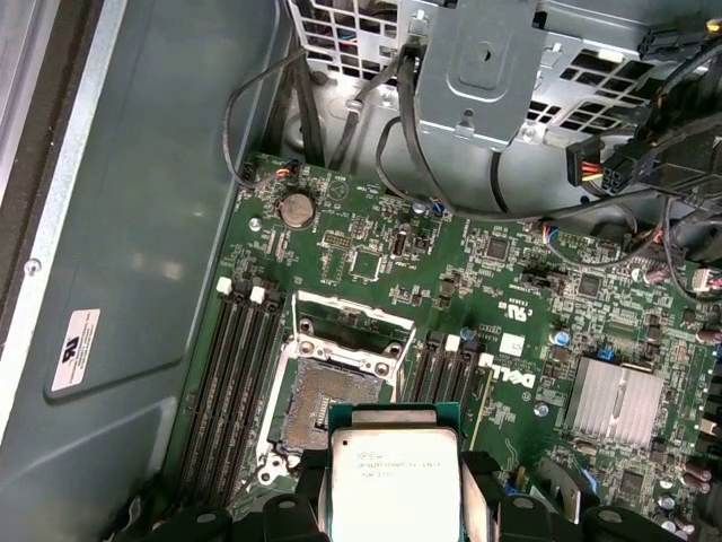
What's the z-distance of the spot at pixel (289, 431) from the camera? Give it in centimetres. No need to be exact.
27 centimetres.

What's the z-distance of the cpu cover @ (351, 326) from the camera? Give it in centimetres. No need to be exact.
27 centimetres.

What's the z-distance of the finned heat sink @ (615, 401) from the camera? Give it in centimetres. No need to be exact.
25 centimetres.

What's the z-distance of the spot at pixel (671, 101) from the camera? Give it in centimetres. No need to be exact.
19 centimetres.

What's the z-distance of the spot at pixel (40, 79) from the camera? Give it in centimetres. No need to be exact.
13 centimetres.

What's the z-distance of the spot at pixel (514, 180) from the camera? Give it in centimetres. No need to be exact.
28 centimetres.

